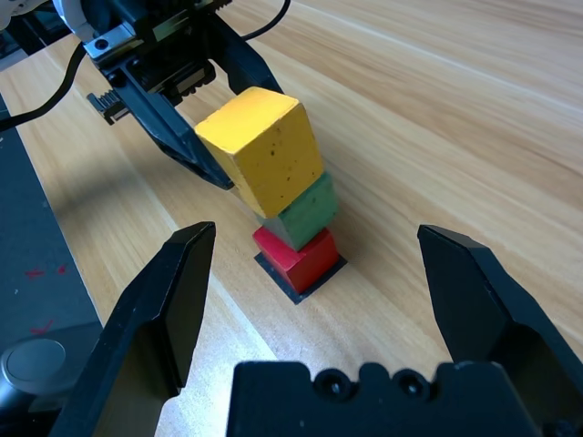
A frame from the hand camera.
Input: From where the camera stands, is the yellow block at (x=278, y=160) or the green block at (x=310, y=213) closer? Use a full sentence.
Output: Looking at the yellow block at (x=278, y=160) and the green block at (x=310, y=213), what sits nearer the lens is the yellow block.
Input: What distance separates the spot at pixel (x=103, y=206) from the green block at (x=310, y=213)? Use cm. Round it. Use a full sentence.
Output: The Euclidean distance from the spot at pixel (x=103, y=206) to the green block at (x=310, y=213) measures 24 centimeters.
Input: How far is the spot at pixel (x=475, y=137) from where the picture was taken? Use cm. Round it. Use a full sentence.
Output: The depth at the spot at pixel (x=475, y=137) is 30 centimeters.
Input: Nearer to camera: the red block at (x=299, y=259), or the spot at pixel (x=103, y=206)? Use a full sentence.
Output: Comparing how far the red block at (x=299, y=259) and the spot at pixel (x=103, y=206) are from the camera, the nearer is the red block at (x=299, y=259).
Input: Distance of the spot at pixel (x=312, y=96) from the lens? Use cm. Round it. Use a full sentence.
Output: In camera coordinates, the spot at pixel (x=312, y=96) has a depth of 38 centimeters.
